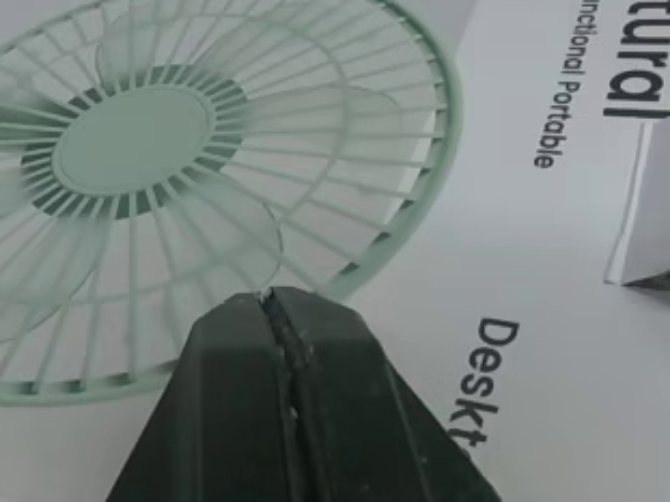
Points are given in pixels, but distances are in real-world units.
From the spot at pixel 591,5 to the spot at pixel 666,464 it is 91 millimetres.
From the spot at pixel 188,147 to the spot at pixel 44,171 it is 28 millimetres.
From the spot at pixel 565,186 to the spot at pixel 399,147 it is 27 millimetres.
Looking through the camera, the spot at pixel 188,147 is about 145 millimetres away.
